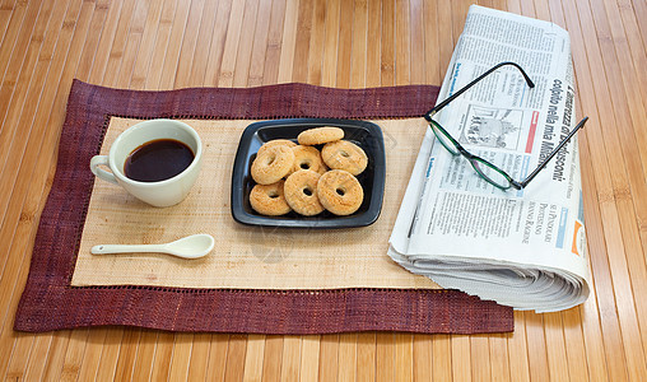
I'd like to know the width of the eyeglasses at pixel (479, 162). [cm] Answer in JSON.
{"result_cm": 13.2}
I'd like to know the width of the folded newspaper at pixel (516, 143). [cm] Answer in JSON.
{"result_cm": 16.9}
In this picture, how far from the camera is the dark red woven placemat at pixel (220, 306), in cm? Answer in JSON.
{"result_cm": 86.6}
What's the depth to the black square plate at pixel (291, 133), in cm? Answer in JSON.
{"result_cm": 94.1}
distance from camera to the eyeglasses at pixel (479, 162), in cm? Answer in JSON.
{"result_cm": 90.6}
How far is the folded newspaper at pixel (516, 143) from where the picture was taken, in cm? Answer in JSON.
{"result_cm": 92.1}
